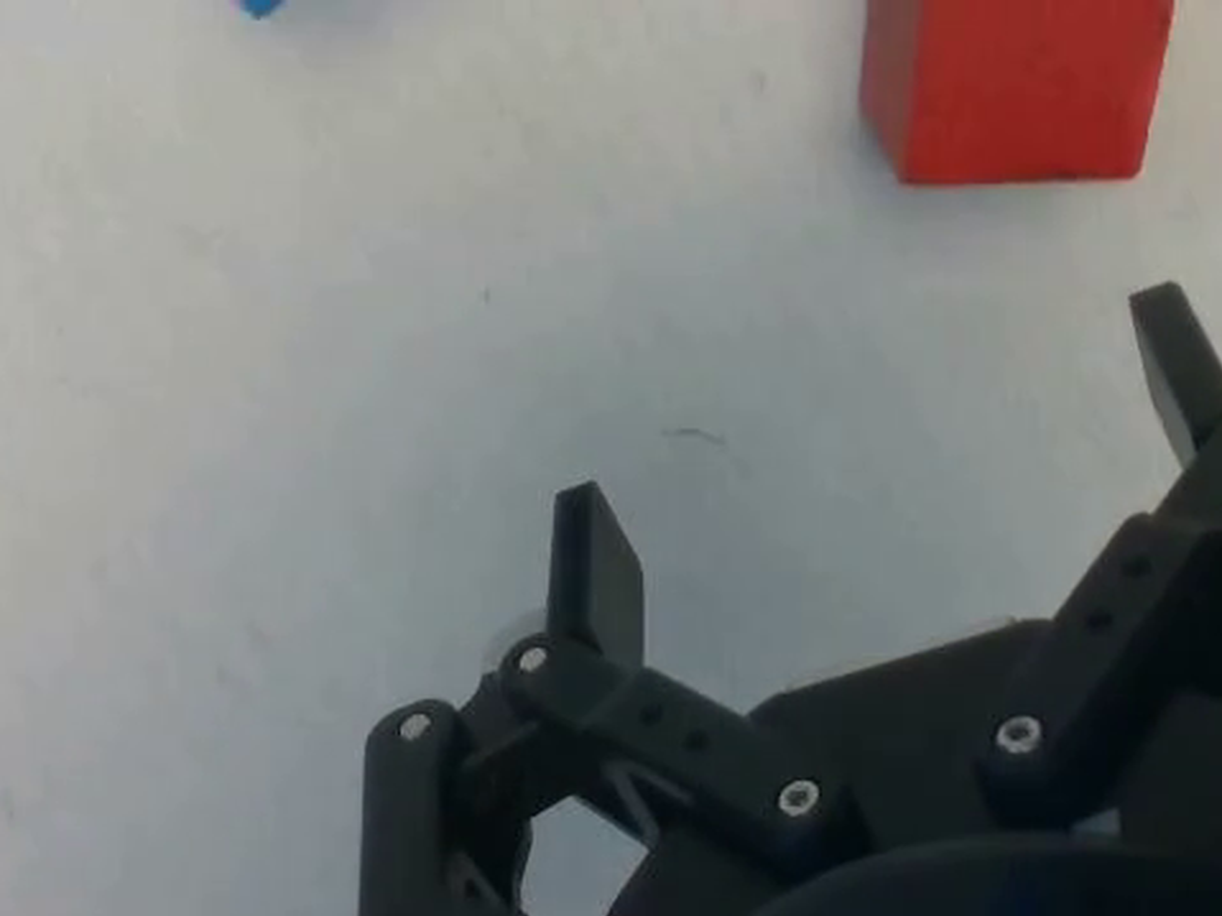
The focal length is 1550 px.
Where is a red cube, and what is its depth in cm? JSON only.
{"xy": [980, 90], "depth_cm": 29.7}
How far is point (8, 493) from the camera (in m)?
0.39
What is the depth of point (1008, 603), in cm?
43.9
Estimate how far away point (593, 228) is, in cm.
36.1
